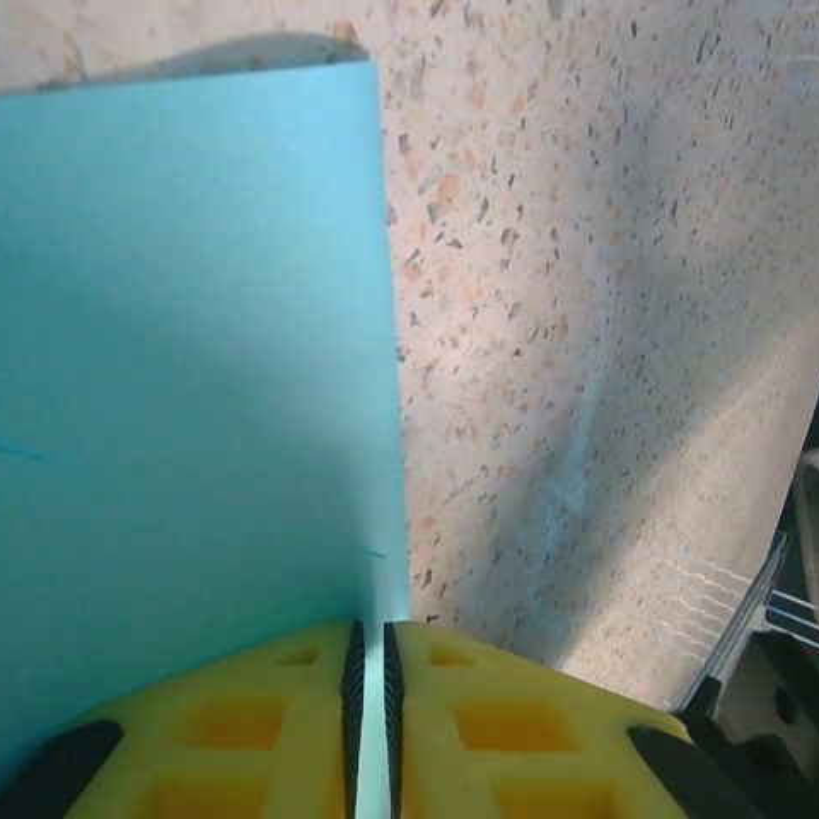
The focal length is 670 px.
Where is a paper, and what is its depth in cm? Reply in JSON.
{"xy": [111, 435], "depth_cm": 5.9}
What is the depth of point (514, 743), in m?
0.07
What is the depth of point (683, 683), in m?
0.37
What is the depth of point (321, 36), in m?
0.06
